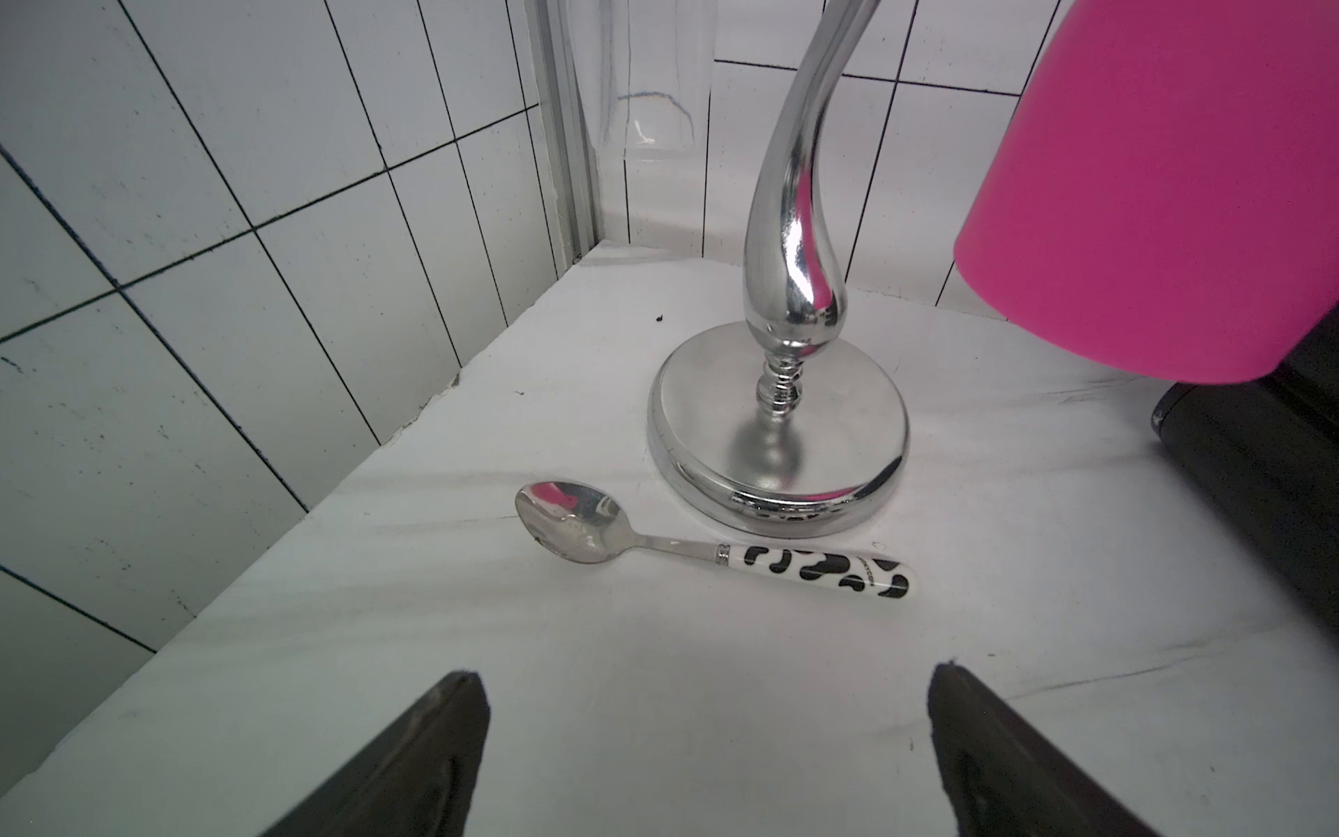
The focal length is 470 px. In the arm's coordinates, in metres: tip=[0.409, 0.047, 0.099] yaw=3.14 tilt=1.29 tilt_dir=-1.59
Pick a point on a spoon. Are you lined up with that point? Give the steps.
Spoon: at (713, 555)
Where the gripper would land, going straight down: (673, 795)
Error right in the image ≈ 0.018 m
Error up in the image ≈ 0.086 m
Image right, in the arm's axes = (cos(yaw), sin(yaw)) = (cos(3.14), sin(3.14)) = (-1.000, 0.002)
Image up, in the arm's axes = (-sin(yaw), cos(yaw)) = (-0.002, -1.000)
Move = error right × image right + error up × image up = 0.018 × (-1.000, 0.002) + 0.086 × (-0.002, -1.000) = (-0.018, -0.086) m
Target = tip + move = (0.409, 0.047) + (-0.018, -0.086) = (0.391, -0.039) m
Length of the move = √((-0.018)² + (-0.086)²) = 0.088 m
Lined up (within 0.02 m)? 0.088 ≥ 0.02, so no
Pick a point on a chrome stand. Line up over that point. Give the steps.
Chrome stand: at (778, 427)
Where the gripper would land, going straight down: (673, 795)
Error right in the image ≈ 0.057 m
Error up in the image ≈ 0.155 m
Image right, in the arm's axes = (cos(yaw), sin(yaw)) = (cos(3.14), sin(3.14)) = (-1.000, 0.002)
Image up, in the arm's axes = (-sin(yaw), cos(yaw)) = (-0.002, -1.000)
Move = error right × image right + error up × image up = 0.057 × (-1.000, 0.002) + 0.155 × (-0.002, -1.000) = (-0.057, -0.155) m
Target = tip + move = (0.409, 0.047) + (-0.057, -0.155) = (0.352, -0.108) m
Length of the move = √((-0.057)² + (-0.155)²) = 0.165 m
Already lined up (within 0.02 m)? 0.165 ≥ 0.02, so no
